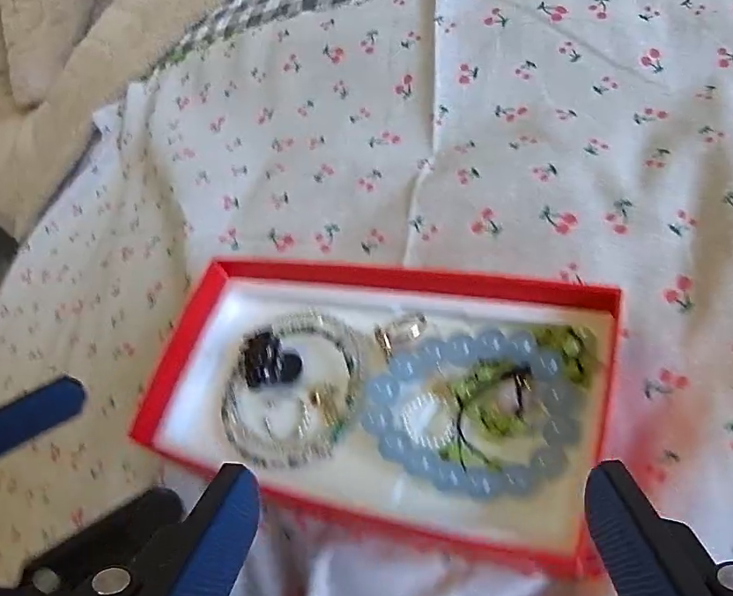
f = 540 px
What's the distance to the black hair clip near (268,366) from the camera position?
Roughly 21.1 cm.
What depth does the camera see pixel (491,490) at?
Roughly 16.2 cm from the viewpoint.
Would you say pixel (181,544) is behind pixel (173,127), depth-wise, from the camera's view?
No.
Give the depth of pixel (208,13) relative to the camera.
Pixel (208,13) sits about 48.4 cm away.
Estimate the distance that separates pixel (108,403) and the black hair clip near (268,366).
15.8 cm or so.
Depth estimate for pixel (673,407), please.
I'd estimate 18.3 cm.
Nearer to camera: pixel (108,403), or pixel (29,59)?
Pixel (108,403) is closest.
